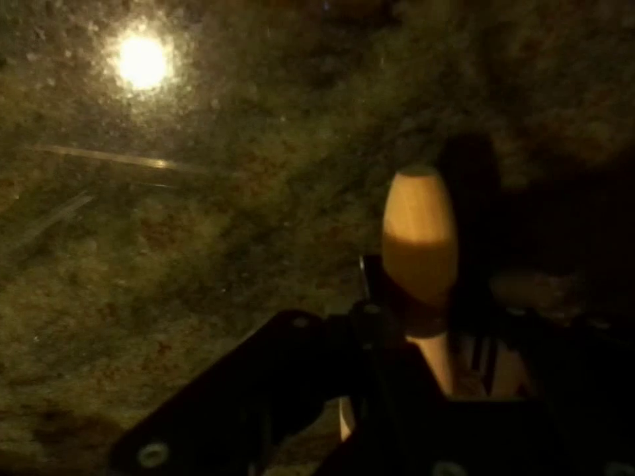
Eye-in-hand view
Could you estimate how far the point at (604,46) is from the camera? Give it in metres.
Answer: 0.155 m
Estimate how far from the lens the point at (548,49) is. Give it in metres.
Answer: 0.157 m
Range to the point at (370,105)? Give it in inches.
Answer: 6.7 in
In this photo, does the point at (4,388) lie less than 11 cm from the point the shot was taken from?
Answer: no
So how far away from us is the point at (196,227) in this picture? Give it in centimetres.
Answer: 19.8 cm
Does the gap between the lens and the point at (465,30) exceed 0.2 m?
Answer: no
